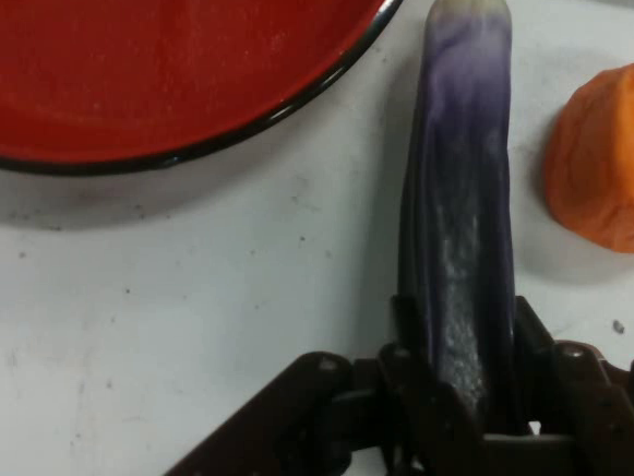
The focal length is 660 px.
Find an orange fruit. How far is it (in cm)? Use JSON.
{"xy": [627, 153], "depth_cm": 19.0}
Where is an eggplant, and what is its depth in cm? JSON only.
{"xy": [464, 193], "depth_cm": 17.3}
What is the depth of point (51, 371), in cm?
23.3
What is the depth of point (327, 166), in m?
0.25
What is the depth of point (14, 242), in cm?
24.2
